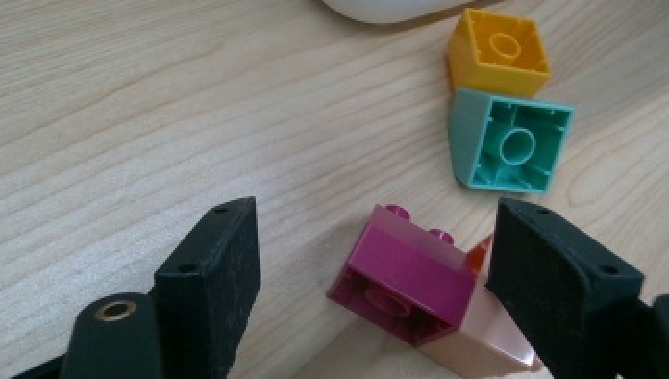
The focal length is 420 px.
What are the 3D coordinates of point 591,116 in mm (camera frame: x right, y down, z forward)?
(117, -33, 190)

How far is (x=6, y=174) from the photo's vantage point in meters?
0.128

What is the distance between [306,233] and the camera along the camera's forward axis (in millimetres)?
137

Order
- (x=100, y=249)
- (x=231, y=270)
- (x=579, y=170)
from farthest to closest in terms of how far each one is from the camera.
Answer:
(x=579, y=170) → (x=100, y=249) → (x=231, y=270)

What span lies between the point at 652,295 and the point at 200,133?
0.568ft

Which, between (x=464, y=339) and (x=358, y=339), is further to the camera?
(x=358, y=339)

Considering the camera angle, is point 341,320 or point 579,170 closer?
point 341,320

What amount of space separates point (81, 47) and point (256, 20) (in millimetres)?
67

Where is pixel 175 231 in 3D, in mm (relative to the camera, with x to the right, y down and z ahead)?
(-49, 13, 129)

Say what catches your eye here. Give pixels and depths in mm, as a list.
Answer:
- orange brick (498, 54): 164 mm
- pink brick (479, 333): 88 mm
- teal brick (508, 143): 154 mm
- magenta brick (402, 276): 91 mm

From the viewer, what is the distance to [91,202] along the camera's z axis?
12.9 cm

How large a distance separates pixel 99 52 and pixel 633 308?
177 millimetres

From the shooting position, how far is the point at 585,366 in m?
0.069

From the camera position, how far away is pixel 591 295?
66 mm

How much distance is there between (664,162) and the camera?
18.4 cm

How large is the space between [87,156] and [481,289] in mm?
126

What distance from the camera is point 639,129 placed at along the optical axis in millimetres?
191

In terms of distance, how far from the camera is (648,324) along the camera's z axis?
0.207 feet
